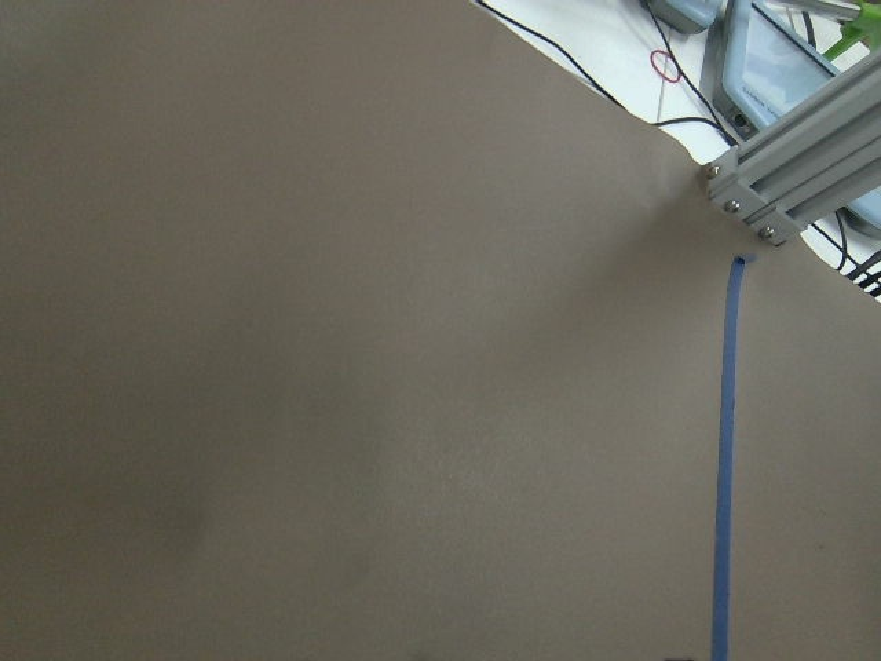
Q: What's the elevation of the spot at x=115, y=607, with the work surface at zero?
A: 0.0 cm.
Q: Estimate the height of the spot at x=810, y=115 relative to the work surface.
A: 7.8 cm.
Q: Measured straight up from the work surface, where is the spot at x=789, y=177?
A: 4.8 cm.
